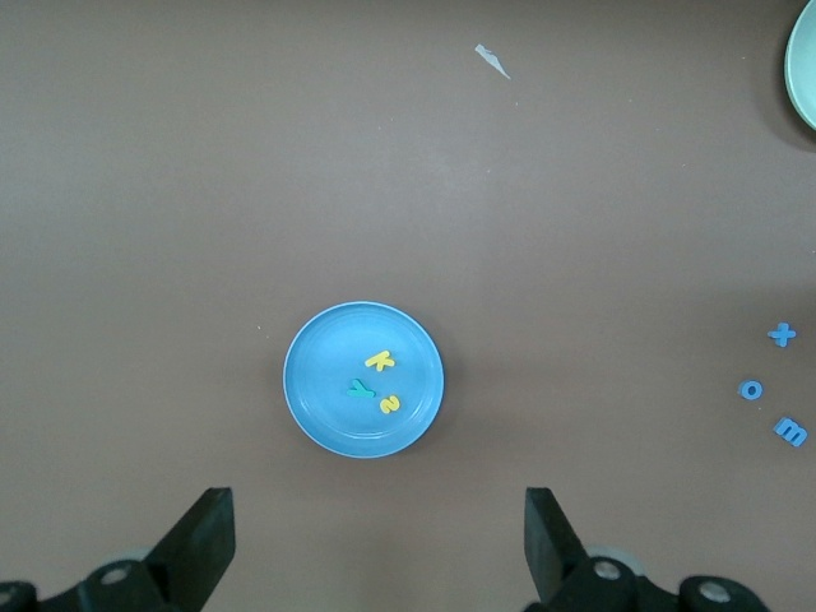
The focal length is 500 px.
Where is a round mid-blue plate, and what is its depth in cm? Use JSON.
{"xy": [364, 376], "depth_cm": 62.3}
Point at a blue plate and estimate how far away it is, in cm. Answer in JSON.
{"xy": [794, 82], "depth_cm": 56.0}
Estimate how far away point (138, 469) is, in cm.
65.5
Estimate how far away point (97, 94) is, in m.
0.595
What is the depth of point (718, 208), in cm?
59.3
